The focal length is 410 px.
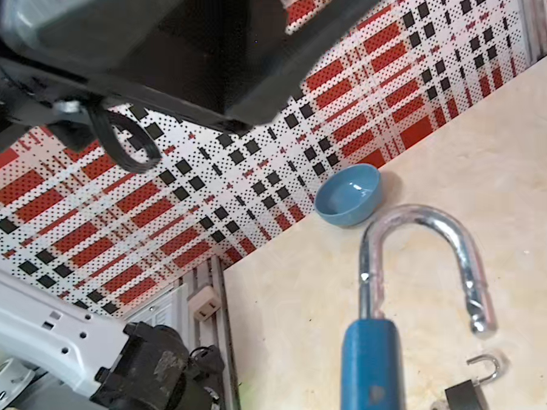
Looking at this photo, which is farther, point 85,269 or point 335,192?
point 85,269

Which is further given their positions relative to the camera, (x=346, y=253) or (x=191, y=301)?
(x=191, y=301)

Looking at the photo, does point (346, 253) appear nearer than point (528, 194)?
No

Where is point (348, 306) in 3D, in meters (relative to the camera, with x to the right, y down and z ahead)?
(0.102, 0.126, 0.530)

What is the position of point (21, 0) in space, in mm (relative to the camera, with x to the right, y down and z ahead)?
(-59, -46, 117)

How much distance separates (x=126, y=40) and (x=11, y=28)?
0.086ft

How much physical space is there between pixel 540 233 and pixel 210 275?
0.546m

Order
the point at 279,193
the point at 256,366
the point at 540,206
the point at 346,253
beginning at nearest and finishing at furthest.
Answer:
the point at 540,206
the point at 256,366
the point at 346,253
the point at 279,193

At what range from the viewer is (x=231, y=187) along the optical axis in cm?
76.0

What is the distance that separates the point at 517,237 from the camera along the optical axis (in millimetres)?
447

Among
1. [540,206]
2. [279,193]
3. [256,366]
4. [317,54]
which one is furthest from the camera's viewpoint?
[279,193]

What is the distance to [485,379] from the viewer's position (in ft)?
1.162

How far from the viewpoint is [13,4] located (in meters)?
0.119

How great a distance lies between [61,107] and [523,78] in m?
0.731

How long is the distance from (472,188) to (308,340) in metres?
0.308

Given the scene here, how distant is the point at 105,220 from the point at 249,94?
655 millimetres

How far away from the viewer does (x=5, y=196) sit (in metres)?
0.710

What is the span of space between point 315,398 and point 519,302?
0.820 ft

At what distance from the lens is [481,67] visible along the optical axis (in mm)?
735

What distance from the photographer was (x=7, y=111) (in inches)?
8.92

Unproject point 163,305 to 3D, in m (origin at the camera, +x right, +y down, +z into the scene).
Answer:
(-0.180, 0.166, 0.771)

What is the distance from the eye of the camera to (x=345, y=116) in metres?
0.736

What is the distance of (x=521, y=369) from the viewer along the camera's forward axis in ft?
1.134
